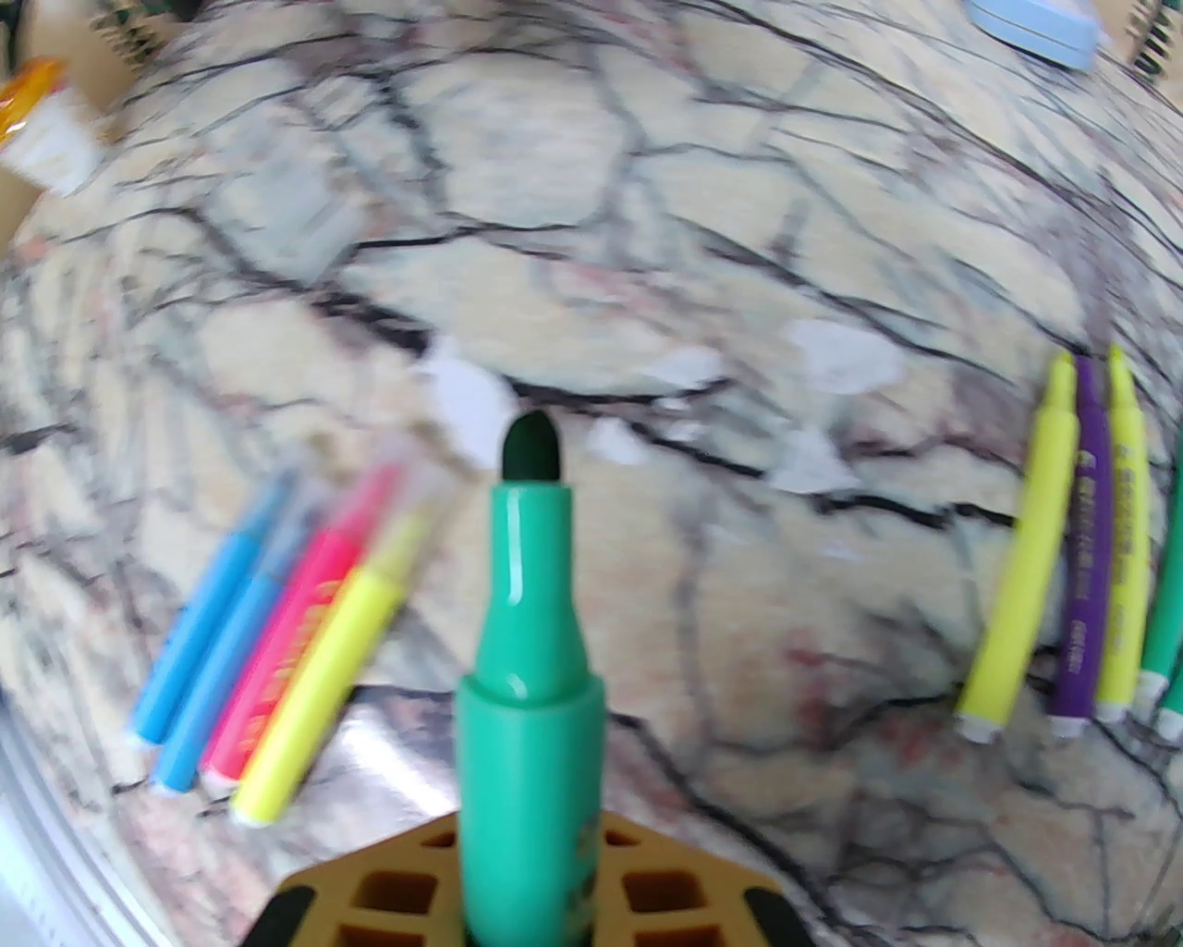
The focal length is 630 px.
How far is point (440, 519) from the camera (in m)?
0.182
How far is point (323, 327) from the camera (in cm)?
21.3
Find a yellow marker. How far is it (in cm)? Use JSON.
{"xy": [1004, 652], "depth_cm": 12.1}
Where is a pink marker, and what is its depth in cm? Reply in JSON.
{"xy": [335, 550], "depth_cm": 17.7}
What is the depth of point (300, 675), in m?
0.168
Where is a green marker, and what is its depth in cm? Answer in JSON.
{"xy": [531, 715], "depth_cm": 5.4}
